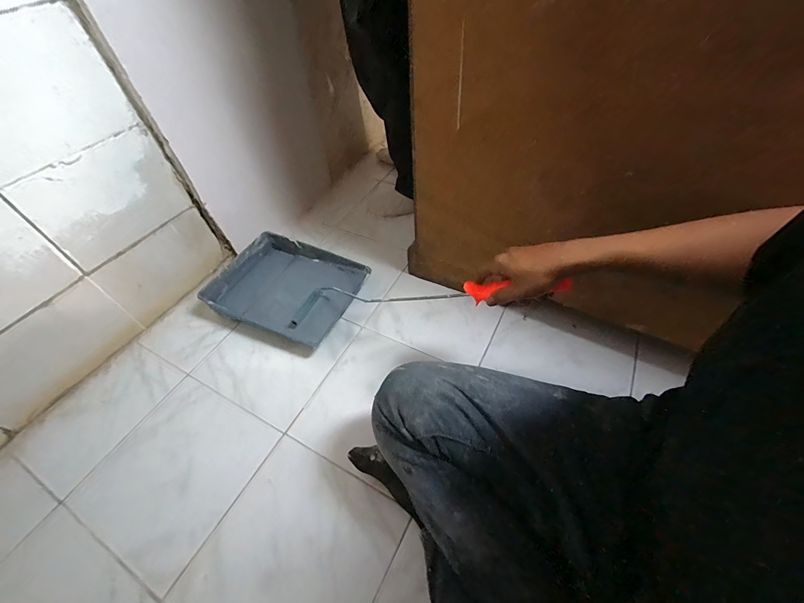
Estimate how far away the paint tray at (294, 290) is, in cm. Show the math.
Opposite edges: (198, 298), (369, 268)
Physical span ≈ 47.0 cm
Apparent span = sqrt((369 - 198)^2 + (298 - 268)^2) = 174 px
Focal length ≈ 350 px
Depth = focal length * physical span / apparent span = 350 * 47.0 / 174 = 94.5 cm
